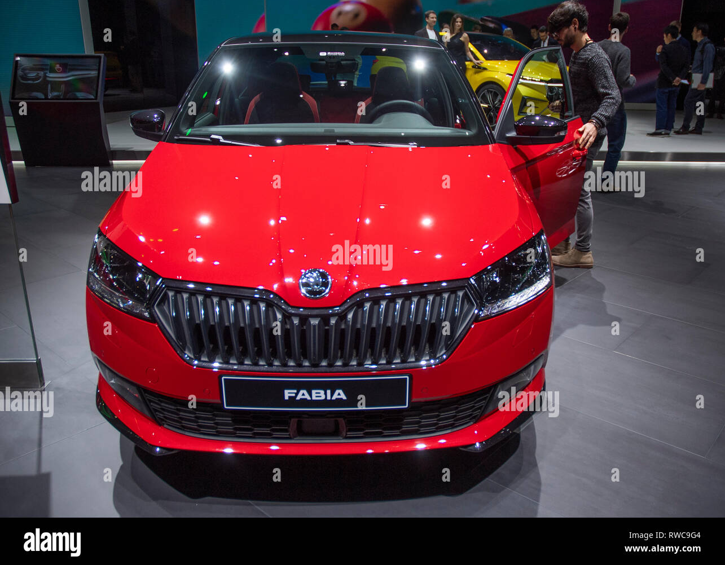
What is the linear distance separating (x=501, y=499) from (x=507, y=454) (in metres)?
0.22

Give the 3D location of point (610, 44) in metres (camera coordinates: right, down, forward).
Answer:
(2.06, -1.98, 4.88)

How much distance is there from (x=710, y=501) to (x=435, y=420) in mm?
965

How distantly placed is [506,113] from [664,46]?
22.6 feet

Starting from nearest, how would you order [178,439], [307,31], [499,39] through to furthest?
[178,439], [307,31], [499,39]

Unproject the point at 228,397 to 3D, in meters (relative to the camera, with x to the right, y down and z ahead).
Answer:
(-0.33, 0.28, 1.46)

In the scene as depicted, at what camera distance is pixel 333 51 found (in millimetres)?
2589

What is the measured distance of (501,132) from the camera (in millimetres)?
2443

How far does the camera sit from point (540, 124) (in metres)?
2.36

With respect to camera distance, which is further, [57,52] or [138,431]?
[57,52]

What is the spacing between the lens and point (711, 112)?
10.8m

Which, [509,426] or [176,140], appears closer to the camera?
[509,426]

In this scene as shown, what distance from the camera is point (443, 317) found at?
1458 mm

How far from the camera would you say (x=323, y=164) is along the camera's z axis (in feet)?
6.30

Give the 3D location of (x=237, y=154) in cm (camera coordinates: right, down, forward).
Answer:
(-43, -44, 201)

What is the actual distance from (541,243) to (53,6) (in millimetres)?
9800

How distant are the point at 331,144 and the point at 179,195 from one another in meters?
0.59

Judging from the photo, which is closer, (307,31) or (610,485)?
(610,485)

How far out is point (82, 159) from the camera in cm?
663

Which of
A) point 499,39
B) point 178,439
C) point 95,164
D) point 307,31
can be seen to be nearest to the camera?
point 178,439

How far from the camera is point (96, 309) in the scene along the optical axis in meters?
1.60

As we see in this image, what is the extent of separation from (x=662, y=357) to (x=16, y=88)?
6797mm

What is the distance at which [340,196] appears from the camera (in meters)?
1.72
